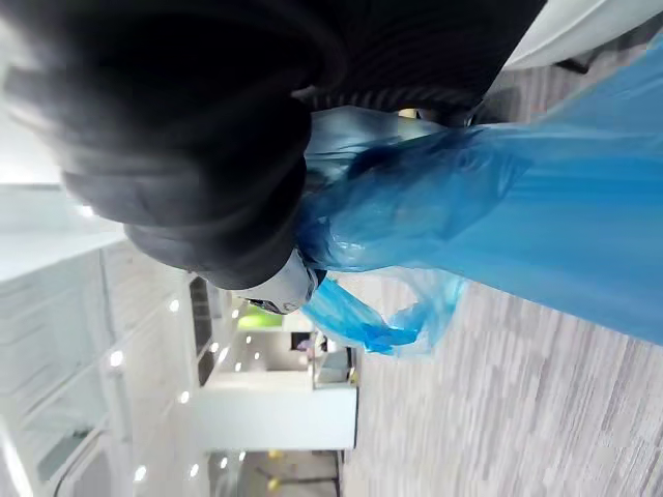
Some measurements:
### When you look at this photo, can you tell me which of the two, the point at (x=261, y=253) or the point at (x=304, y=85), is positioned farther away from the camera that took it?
The point at (x=261, y=253).

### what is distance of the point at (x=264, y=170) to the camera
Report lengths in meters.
0.066 meters.

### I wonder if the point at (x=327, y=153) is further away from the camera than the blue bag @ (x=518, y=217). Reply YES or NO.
YES.

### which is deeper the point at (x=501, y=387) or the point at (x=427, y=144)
The point at (x=501, y=387).

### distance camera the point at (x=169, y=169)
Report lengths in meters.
0.061 meters.

